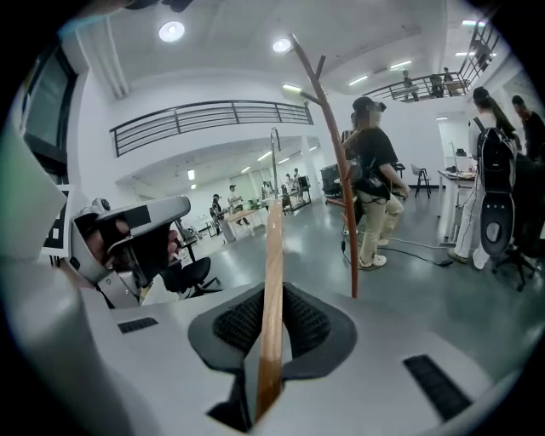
**Question:** Tell me the distance from the camera to the surface at (x=336, y=260).
**Answer:** 1.56 m

**Question:** What distance is the surface at (x=209, y=261) from the camera at?
**Answer:** 1.62 m

**Question:** the depth at the surface at (x=290, y=209)?
**Answer:** 4.43 m

**Question:** Give the depth of the surface at (x=283, y=128) relative to the camera.
**Answer:** 3.79 m

**Question:** Depth to the surface at (x=306, y=152), please.
**Answer:** 4.44 m

**Question:** How far is the surface at (x=298, y=249) from where the picture was taken?
**Answer:** 2.11 m

**Question:** At what distance from the camera does the surface at (x=294, y=134) appear?
**Answer:** 4.01 m

**Question:** Please estimate how far the surface at (x=294, y=134) lies from the surface at (x=306, y=152).
**Answer:** 0.80 m

